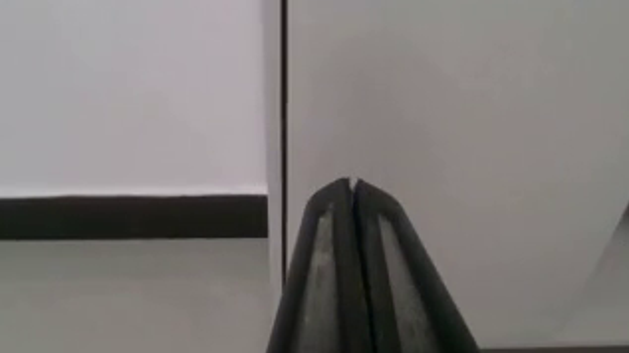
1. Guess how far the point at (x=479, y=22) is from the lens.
28.8 cm
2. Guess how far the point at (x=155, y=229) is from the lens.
64.9 cm
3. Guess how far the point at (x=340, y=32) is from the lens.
28.6 cm
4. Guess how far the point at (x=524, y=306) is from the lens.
43.1 cm
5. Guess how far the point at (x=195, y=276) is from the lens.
62.8 cm
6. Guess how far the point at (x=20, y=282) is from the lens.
61.2 cm
